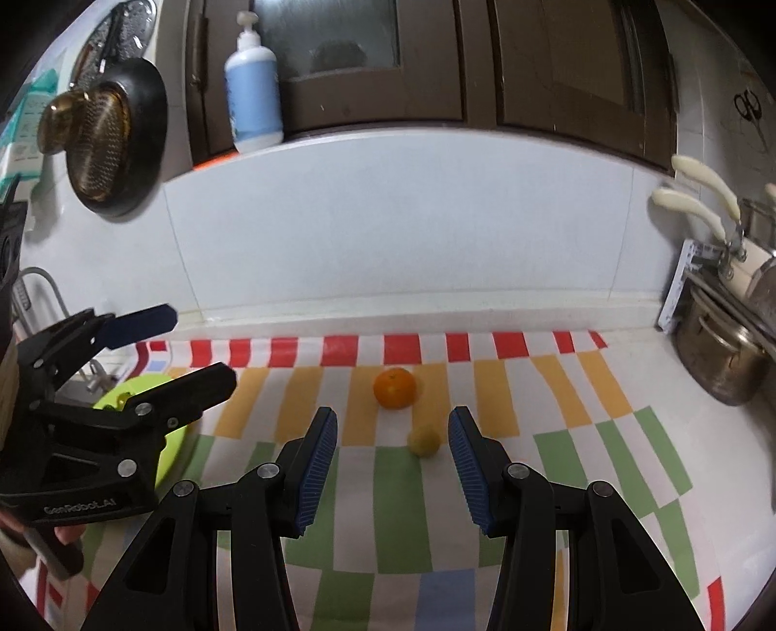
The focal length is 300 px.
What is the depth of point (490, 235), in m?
0.313
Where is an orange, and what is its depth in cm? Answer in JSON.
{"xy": [394, 387], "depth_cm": 27.7}
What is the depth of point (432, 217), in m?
0.302
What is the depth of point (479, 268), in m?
0.337
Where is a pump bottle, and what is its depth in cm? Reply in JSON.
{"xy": [253, 97], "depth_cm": 21.8}
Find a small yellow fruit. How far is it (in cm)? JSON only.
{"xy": [423, 440], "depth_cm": 23.6}
